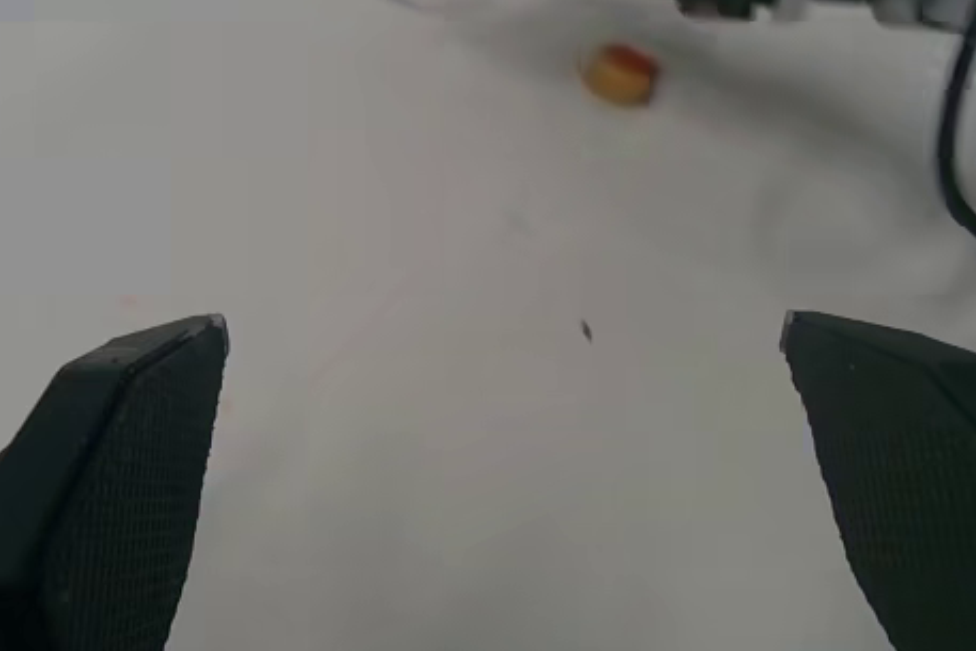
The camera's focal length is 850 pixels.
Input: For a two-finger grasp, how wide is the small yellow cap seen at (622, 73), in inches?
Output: Roughly 1.2 in.
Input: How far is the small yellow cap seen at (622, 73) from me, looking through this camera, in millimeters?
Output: Depth: 338 mm.
